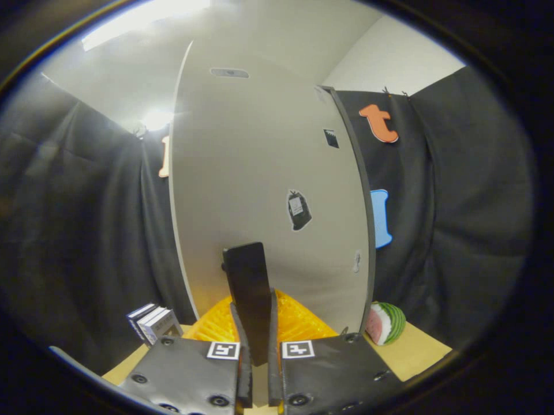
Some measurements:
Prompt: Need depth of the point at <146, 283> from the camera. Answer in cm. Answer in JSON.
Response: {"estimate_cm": 70.6}

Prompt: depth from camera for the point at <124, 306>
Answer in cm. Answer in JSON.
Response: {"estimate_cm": 52.9}

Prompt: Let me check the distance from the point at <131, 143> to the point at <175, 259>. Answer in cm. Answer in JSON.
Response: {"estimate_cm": 77.0}

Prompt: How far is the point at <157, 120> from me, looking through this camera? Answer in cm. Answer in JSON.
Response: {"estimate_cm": 83.3}

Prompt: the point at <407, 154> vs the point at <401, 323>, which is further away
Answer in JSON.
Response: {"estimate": "point at <407, 154>"}

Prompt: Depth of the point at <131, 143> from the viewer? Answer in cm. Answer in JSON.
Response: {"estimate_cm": 75.1}

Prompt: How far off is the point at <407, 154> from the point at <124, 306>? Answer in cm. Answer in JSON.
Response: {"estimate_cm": 153.0}

